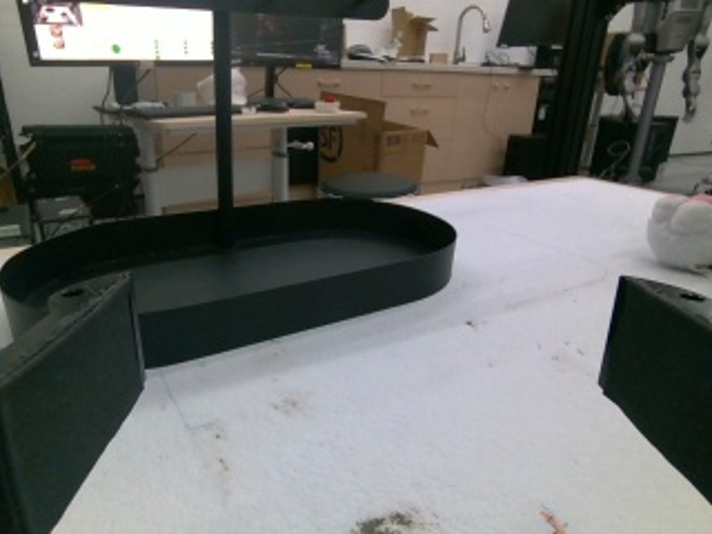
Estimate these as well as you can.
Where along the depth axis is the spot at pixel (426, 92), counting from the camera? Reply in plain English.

The camera is separated from the spot at pixel (426, 92) by 308.7 cm.

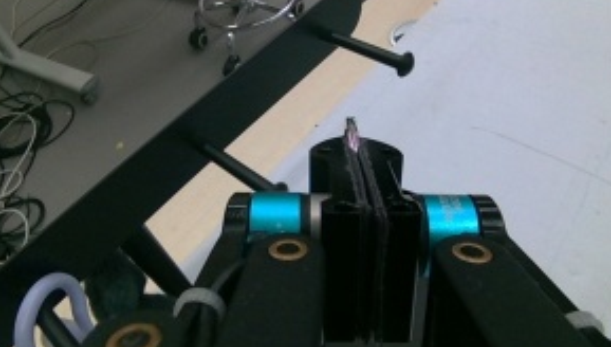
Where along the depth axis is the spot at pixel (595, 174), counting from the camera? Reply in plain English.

The camera is separated from the spot at pixel (595, 174) by 33.4 cm.

